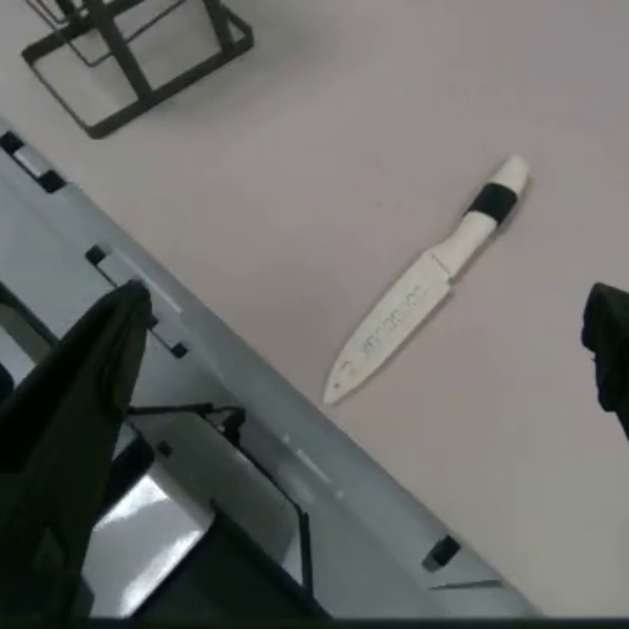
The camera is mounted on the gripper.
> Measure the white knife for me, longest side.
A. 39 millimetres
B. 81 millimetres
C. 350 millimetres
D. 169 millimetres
D
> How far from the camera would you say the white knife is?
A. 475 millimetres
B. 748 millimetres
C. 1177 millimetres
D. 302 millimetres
D
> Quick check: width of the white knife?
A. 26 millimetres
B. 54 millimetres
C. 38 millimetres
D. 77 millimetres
A
